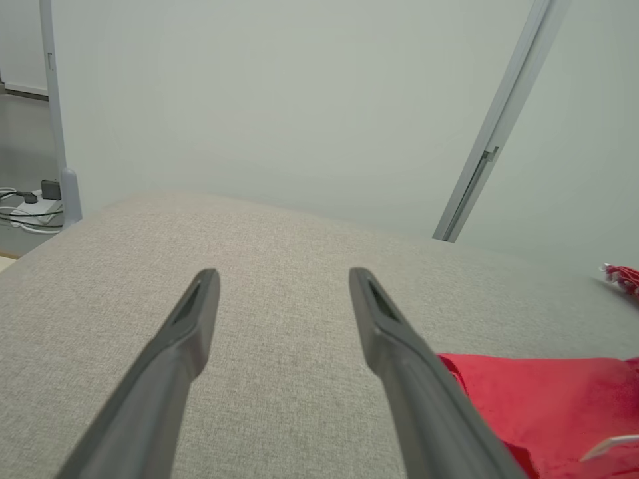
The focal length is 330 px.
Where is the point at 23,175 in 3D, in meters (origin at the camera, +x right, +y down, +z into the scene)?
(-1.346, -0.294, 1.356)

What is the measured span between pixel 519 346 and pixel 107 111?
0.879 meters

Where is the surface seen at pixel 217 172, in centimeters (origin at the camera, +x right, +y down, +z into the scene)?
(-24.6, -16.2, 77.8)

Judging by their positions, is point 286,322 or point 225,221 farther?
point 225,221

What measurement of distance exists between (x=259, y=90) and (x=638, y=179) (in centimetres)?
90.0

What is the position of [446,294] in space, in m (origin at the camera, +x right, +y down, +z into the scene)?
(0.139, 0.060, 0.366)

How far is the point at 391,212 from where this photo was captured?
0.827m

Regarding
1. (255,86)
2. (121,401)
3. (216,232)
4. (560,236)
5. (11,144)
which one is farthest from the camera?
(11,144)

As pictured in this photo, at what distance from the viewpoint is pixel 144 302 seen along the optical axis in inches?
10.24

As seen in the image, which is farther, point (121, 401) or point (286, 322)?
point (286, 322)

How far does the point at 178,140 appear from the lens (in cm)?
74.6

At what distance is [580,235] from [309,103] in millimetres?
753

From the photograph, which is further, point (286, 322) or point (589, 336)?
point (589, 336)

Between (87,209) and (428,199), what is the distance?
0.890 m

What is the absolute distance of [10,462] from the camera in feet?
0.454

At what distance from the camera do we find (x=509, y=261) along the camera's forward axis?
1.693ft

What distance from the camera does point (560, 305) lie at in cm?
40.8

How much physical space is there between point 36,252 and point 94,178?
1.945 ft

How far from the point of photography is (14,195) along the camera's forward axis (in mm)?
1084

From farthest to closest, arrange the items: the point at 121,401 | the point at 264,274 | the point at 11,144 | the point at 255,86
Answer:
the point at 11,144
the point at 255,86
the point at 264,274
the point at 121,401

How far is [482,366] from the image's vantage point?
0.258 m

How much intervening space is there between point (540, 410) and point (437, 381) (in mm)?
236

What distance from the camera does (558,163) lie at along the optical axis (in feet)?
2.585
